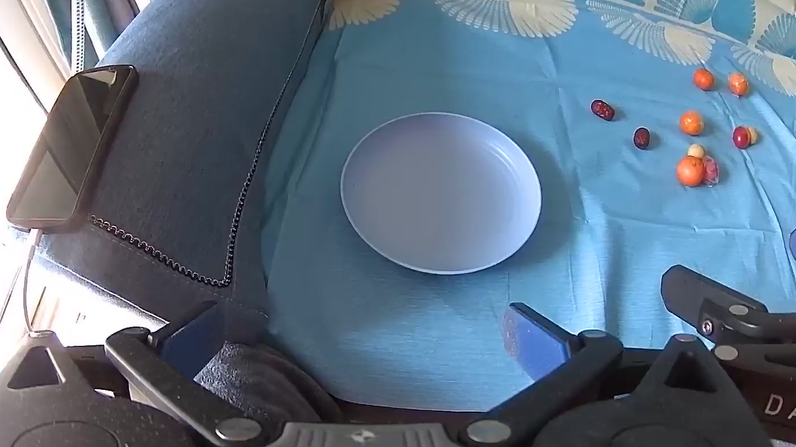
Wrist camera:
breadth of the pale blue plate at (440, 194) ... 20.1 centimeters
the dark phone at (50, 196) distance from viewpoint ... 24.9 centimeters
